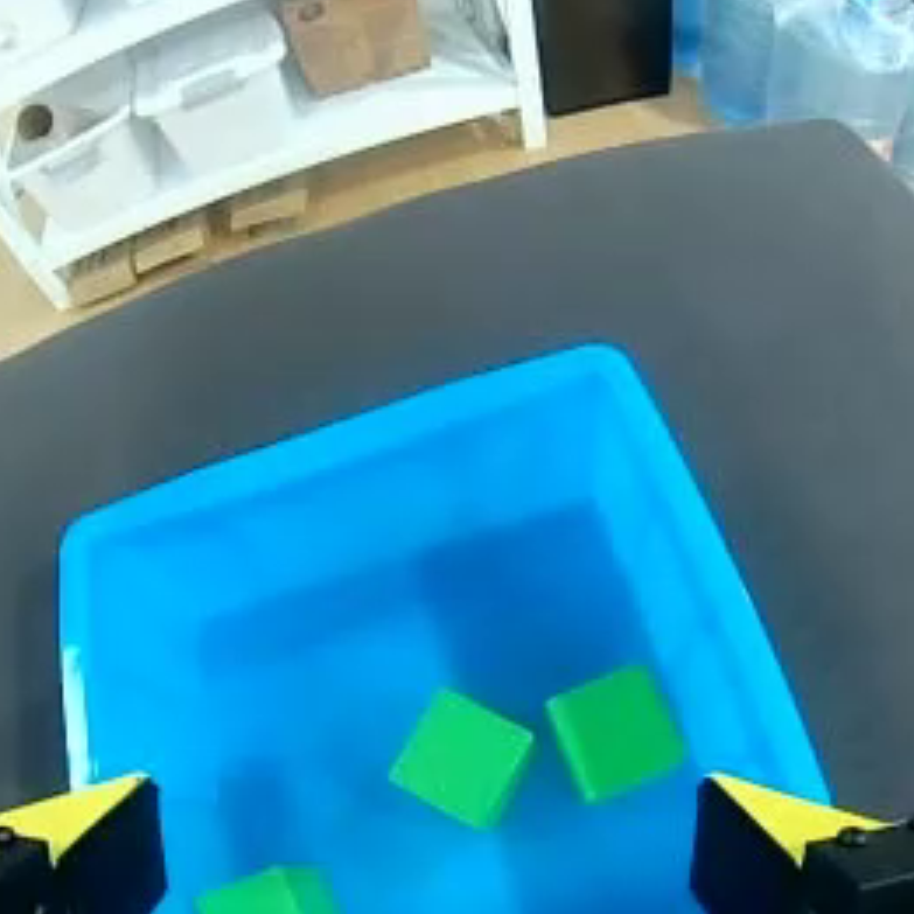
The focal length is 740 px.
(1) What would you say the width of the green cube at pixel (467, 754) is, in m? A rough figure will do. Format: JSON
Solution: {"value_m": 0.03}
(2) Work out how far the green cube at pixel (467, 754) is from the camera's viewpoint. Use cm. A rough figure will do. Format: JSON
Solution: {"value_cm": 19}
